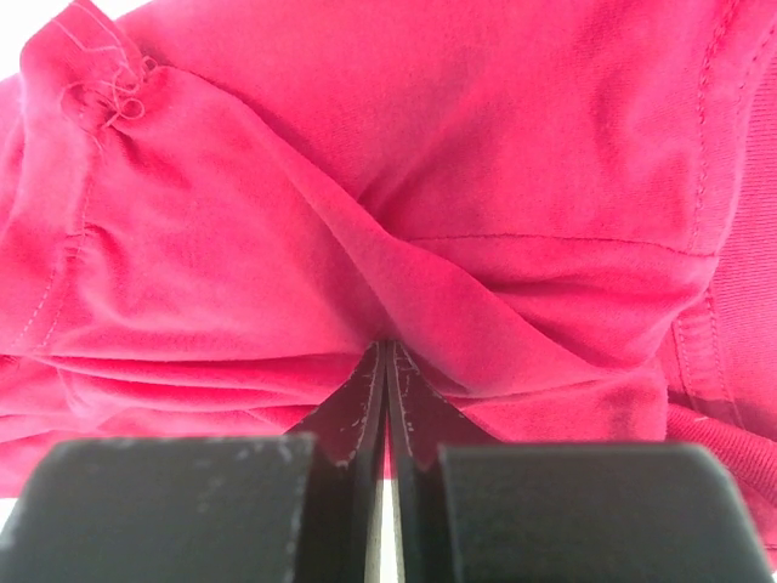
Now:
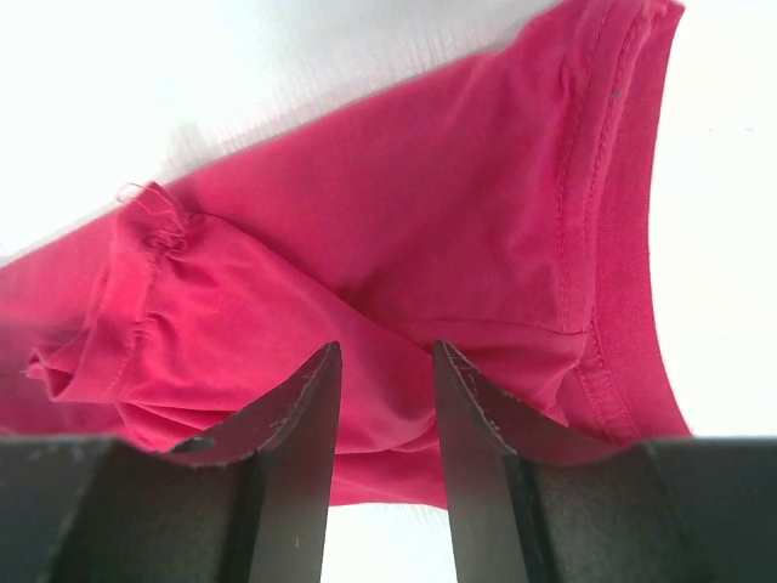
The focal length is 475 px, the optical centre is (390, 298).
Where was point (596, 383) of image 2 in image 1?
[697, 330]
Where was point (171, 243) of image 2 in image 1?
[119, 104]
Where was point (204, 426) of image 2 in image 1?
[168, 386]
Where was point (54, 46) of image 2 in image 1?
out of view
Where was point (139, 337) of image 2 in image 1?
[71, 256]
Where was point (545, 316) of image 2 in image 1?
[666, 229]
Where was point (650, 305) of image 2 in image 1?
out of view
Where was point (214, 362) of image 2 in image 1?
[182, 297]
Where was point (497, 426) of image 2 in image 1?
on the gripper
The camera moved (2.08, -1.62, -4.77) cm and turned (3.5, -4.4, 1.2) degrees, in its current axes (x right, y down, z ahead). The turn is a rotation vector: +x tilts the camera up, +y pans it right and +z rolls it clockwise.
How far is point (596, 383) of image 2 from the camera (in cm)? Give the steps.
In image 1: (697, 330)
Lens distortion: small
Corrected for the turn = (697, 330) rotated by (-3.5, 4.4, -1.2) degrees = (755, 355)
Parallax in x = 755 − 596 = 159 px
Pixels from centre = 755 − 390 = 365 px
Depth = (focal length × move right − pixels from centre × move ahead) ÷ parallax = (475 × 2.08 − 365 × (-4.77)) ÷ 159 = (988 − (-1741.05)) ÷ 159 = 2729.05 ÷ 159 = 17.2 cm
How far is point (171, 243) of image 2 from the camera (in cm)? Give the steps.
In image 1: (119, 104)
Lens distortion: small
Corrected for the turn = (119, 104) rotated by (-3.5, 4.4, -1.2) degrees = (167, 149)
Parallax in y = 149 − 243 = -94 px
Pixels from centre = 149 − 298 = -149 px
Depth = (focal length × move down − pixels from centre × move ahead) ÷ parallax = (475 × (-1.62) − (-149) × (-4.77)) ÷ (-94) = (-769.5 − 710.73) ÷ (-94) = -1480.23 ÷ (-94) = 15.7 cm
